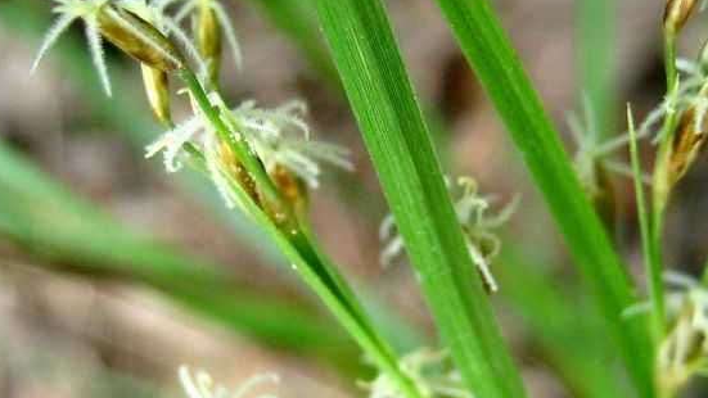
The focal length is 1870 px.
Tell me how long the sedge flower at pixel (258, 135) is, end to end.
It's about 1.1 cm long.

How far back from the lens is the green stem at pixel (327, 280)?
About 10.3 cm from the camera.

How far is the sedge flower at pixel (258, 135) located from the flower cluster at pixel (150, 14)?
approx 1.2 cm

